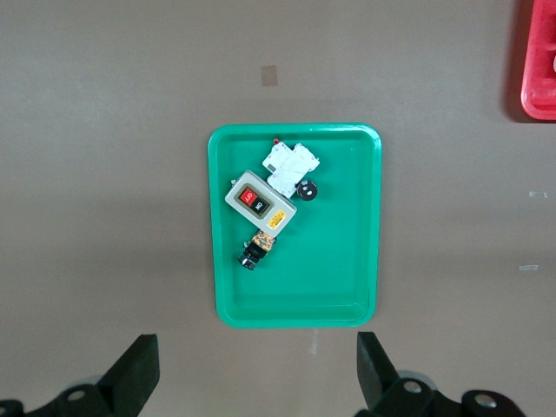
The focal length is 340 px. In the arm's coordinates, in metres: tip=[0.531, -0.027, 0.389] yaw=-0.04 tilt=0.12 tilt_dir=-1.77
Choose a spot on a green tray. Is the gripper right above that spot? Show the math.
Green tray: pixel (315, 281)
Where the gripper would land: (278, 206)
Gap right in the image ≈ 0.060 m
Gap up in the image ≈ -0.143 m
Image right, in the arm's axes = (cos(yaw), sin(yaw)) = (cos(-0.04), sin(-0.04)) = (0.999, -0.040)
Image up, in the arm's axes = (-sin(yaw), cos(yaw)) = (0.040, 0.999)
Move = gap right · image right + gap up · image up = 0.060 · (0.999, -0.040) + (-0.143) · (0.040, 0.999) = (0.054, -0.145) m
Goal = tip + move = (0.531, -0.027) + (0.054, -0.145) = (0.585, -0.172) m
Length of the move = √(0.054² + (-0.145)²) = 0.155 m
Lined up (within 0.02 m)? 0.155 ≥ 0.02, so no
